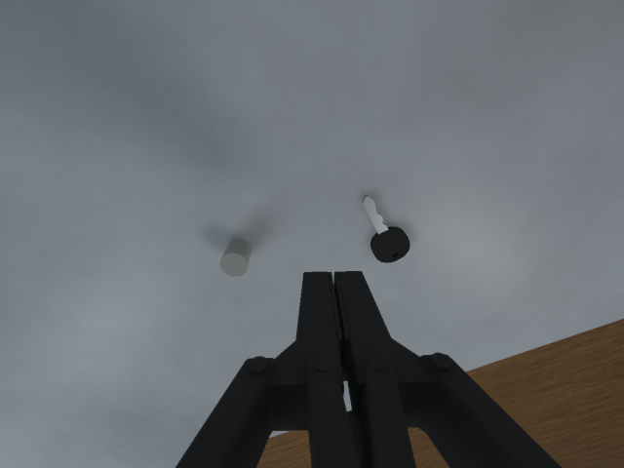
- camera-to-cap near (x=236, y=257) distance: 6 in
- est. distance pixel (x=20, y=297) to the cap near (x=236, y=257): 6 in
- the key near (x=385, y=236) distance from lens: 7 in
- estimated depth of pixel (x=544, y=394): 56 in
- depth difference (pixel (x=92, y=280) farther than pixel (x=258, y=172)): 1 in
